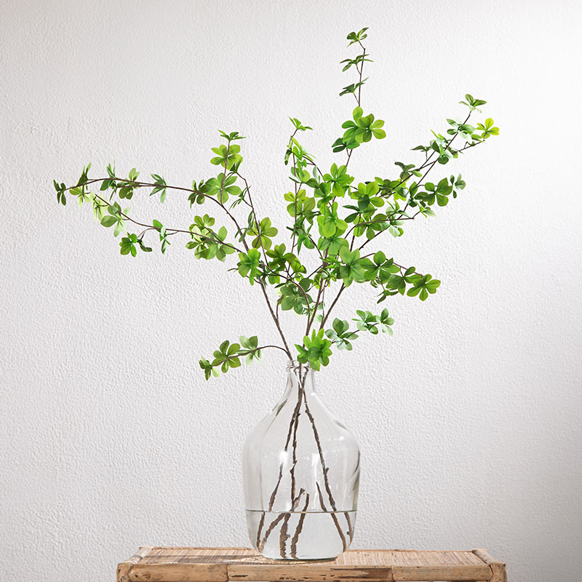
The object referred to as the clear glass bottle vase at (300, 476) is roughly 0.35 meters long.
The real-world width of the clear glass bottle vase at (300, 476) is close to 0.21 meters.
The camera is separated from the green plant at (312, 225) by 2.00 meters.
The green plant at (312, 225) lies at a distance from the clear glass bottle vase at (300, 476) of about 0.46 meters.
